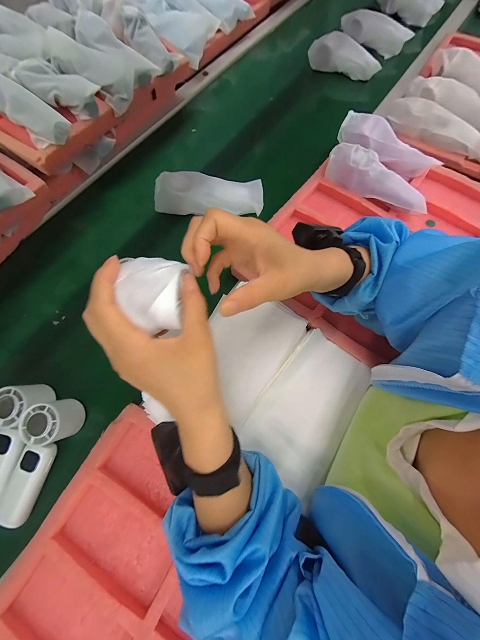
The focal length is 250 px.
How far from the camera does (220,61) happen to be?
2.284 feet

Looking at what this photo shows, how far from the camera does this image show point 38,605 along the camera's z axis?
0.949ft

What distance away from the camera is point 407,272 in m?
0.284

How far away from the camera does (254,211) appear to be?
0.487 metres

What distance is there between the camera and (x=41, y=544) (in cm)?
30.4

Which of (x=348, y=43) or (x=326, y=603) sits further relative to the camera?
(x=348, y=43)

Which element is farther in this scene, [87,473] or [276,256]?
[87,473]

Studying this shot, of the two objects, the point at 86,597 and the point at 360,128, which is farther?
the point at 360,128

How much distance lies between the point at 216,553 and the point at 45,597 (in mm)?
260

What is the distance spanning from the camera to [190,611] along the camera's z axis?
0.674 feet

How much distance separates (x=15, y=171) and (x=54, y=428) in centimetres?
44.6

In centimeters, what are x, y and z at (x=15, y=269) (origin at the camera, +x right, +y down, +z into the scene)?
(-46.1, -10.4, 51.8)

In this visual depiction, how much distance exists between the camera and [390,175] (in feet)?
1.478

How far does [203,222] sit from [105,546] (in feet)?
1.309

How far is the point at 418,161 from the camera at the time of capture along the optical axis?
1.525ft

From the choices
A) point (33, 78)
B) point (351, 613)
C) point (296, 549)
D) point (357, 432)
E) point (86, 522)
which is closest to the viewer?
point (351, 613)

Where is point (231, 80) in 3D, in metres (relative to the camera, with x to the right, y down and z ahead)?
(-0.026, -0.724, 0.764)

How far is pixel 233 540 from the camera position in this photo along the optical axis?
8.12 inches

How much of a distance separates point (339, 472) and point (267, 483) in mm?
76

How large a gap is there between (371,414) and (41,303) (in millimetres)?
661

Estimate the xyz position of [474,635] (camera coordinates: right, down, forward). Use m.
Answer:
(0.101, 0.137, 0.109)

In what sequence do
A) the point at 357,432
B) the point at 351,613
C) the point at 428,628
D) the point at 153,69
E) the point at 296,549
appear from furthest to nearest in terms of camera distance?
the point at 153,69, the point at 357,432, the point at 296,549, the point at 351,613, the point at 428,628

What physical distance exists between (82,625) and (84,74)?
82.4 cm
